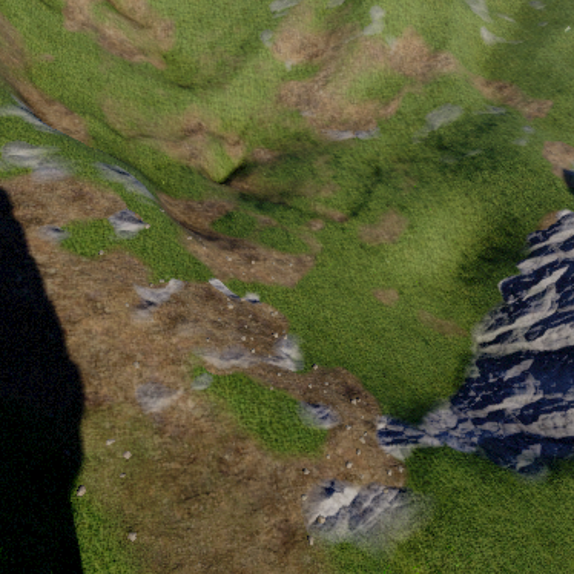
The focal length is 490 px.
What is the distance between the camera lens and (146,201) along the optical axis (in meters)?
27.1

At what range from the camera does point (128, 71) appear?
128ft

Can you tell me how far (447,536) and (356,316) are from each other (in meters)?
13.4

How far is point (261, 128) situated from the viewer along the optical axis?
141ft

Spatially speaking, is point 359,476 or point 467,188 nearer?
point 359,476

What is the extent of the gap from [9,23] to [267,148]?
20.6m

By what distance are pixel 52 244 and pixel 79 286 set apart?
268 cm

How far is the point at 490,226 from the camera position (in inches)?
1477

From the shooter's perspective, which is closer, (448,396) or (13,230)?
(13,230)

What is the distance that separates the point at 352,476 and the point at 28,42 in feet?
118

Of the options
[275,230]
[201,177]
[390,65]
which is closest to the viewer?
[275,230]

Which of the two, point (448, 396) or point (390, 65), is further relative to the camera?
point (390, 65)

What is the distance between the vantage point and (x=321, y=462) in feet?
64.0

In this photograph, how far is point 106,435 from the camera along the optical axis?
17.4 m

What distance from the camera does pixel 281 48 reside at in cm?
4538

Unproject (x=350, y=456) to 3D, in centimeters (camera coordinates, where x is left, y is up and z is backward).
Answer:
(-260, -698, -2047)

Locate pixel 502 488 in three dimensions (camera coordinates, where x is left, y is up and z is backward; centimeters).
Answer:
(-888, -832, -2067)

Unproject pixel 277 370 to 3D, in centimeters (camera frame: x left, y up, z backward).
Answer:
(49, -381, -2258)

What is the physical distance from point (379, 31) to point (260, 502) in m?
44.5

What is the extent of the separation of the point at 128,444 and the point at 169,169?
23.3m

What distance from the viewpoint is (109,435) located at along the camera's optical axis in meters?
17.5

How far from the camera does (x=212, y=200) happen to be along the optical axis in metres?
34.4

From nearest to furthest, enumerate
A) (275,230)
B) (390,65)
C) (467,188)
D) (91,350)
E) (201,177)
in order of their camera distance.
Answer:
(91,350)
(275,230)
(201,177)
(467,188)
(390,65)
